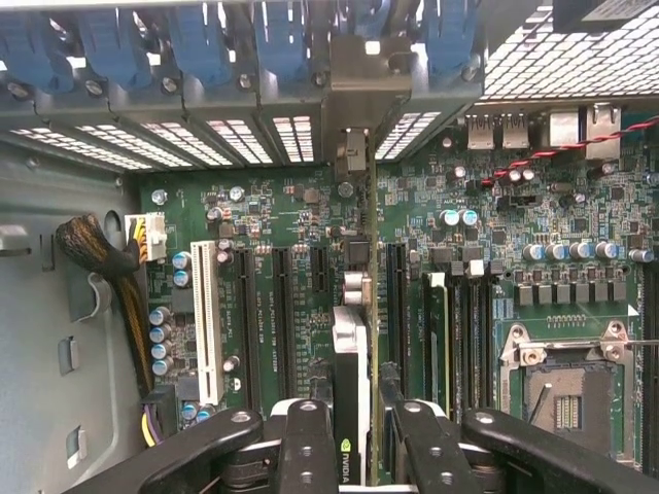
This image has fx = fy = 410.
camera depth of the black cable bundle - 15.1 centimetres
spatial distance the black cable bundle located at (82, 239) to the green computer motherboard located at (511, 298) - 20.9 centimetres
